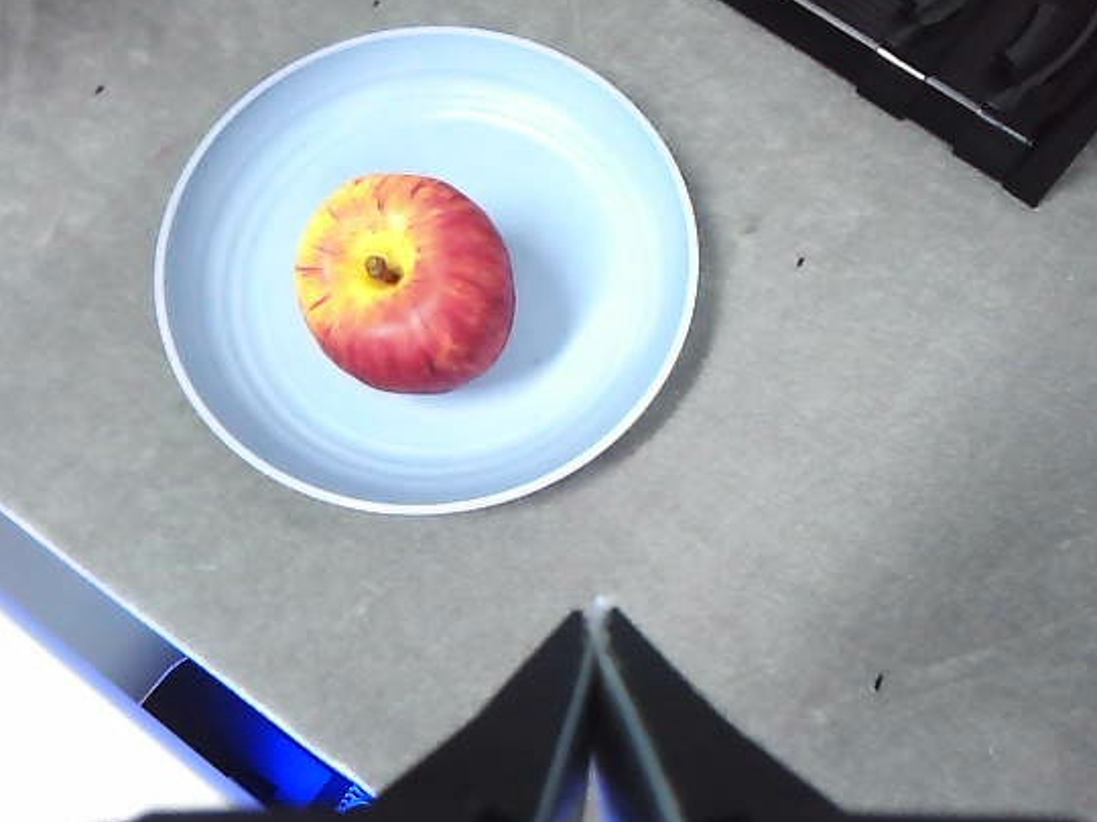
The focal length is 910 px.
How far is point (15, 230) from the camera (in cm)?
36.6
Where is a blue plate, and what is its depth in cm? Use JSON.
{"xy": [584, 195], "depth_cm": 37.5}
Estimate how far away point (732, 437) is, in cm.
34.9
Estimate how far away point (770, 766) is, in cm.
8.7
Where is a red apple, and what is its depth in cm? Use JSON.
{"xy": [409, 283], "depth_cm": 28.9}
